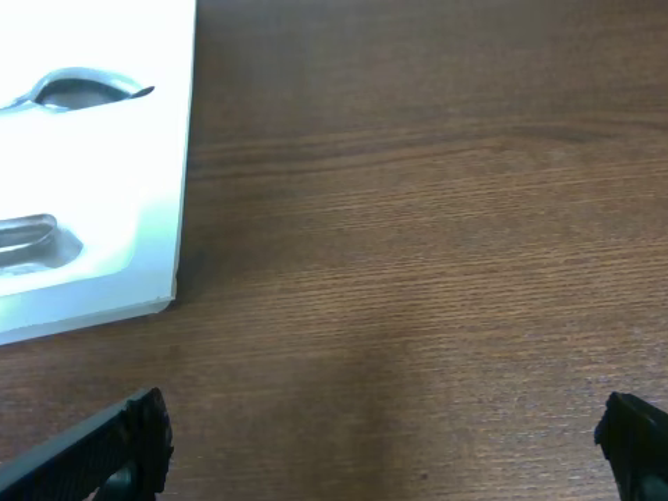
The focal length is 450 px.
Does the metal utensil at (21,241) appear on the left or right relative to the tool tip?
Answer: left
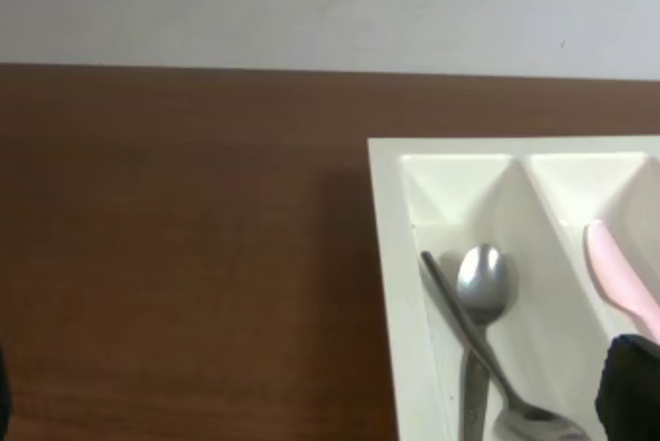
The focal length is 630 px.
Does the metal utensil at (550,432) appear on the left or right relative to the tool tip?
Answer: right
